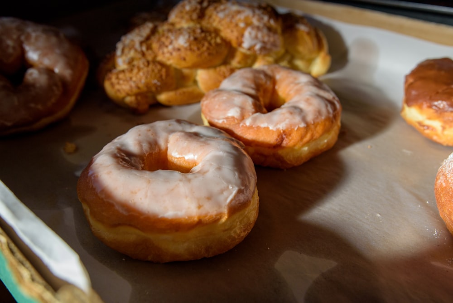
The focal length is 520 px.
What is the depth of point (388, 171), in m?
0.349
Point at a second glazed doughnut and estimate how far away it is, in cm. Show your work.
Location: (276, 114)
Edges: (202, 98), (338, 128)
Span in pixels = √((338 - 202)² + (128 - 98)²) = 139 px
True span ≈ 9.2 cm
Distance from the camera = focal length · true span / span in pixels = 520 · 9.2 / 139 = 34.4 cm
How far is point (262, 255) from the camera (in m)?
0.285
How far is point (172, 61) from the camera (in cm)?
39.6
